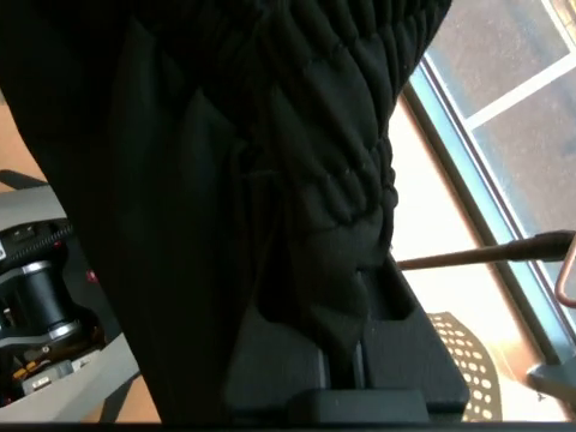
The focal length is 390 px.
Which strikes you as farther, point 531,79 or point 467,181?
point 467,181

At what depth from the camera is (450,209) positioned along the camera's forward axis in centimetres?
125.6

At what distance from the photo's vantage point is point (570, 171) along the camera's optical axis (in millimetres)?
990

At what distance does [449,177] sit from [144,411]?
1.138m

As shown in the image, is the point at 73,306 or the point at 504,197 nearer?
the point at 73,306

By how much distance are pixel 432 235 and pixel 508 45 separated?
56.9cm

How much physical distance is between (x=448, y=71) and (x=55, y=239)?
118.6 cm

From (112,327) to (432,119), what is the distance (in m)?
1.083

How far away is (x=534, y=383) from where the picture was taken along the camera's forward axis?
120.9 cm

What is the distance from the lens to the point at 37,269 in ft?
2.717

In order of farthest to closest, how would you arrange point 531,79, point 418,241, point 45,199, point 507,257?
point 418,241 → point 531,79 → point 45,199 → point 507,257

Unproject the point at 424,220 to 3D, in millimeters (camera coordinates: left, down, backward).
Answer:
(-433, 12, -1232)

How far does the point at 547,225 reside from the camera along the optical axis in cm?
113.0

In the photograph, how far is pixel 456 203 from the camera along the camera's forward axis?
1.263m

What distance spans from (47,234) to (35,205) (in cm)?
6.7

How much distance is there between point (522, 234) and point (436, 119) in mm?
456

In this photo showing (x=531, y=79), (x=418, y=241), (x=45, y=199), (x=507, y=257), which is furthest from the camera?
(x=418, y=241)

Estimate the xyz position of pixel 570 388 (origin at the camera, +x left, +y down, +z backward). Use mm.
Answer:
(-801, 489, -1084)

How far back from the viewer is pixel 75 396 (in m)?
0.769

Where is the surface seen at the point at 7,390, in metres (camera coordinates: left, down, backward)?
(0.608, 0.380, -0.834)

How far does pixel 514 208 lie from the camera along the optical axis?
121.1 cm

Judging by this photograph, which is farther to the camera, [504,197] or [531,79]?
[504,197]

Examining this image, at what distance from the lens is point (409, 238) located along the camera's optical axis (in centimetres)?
121.3
